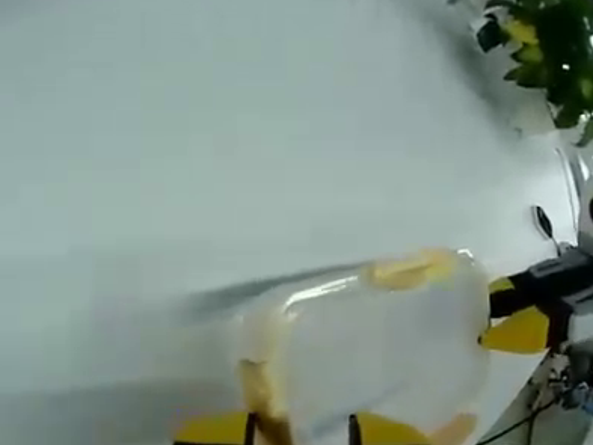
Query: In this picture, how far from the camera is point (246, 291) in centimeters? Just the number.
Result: 18.4
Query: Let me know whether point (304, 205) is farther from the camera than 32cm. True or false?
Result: false
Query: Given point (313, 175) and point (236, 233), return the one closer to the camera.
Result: point (236, 233)
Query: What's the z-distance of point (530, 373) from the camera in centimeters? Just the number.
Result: 41.7
